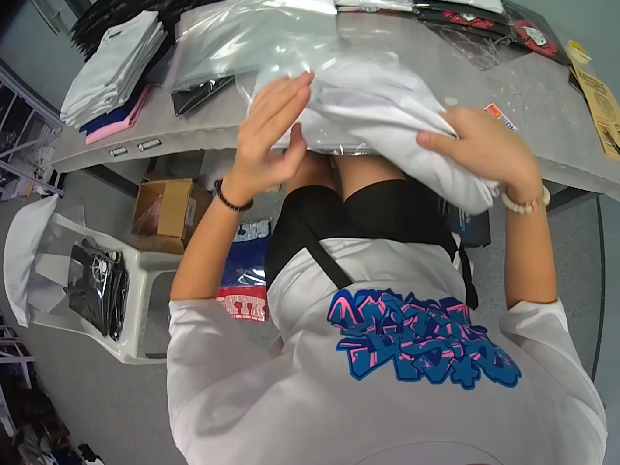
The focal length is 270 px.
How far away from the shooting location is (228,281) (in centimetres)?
98.9

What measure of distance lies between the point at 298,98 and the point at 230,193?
141 millimetres

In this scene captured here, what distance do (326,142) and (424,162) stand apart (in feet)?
0.537

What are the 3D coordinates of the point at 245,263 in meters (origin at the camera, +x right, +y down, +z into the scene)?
(-0.251, 0.115, 1.011)

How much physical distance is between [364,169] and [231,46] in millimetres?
378

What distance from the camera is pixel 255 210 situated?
111.3 cm

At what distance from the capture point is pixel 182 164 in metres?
1.195

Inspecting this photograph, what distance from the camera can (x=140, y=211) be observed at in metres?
1.051

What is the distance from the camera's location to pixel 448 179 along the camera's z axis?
0.263 m

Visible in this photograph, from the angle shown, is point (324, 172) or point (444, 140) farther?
point (324, 172)

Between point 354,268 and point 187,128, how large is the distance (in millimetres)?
412

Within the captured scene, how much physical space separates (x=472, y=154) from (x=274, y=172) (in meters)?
0.194

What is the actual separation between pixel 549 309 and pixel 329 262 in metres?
0.329

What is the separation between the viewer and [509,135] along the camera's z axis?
0.183m

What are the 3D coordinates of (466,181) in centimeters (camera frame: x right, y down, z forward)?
(16.1, -5.5, 24.2)

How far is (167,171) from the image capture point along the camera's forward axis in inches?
45.73

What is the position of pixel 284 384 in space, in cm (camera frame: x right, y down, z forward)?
(-2.5, 11.6, 18.4)

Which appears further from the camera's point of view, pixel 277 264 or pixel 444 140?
pixel 277 264

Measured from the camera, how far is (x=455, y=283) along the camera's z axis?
1.322ft

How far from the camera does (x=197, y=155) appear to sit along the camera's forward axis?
48.18 inches
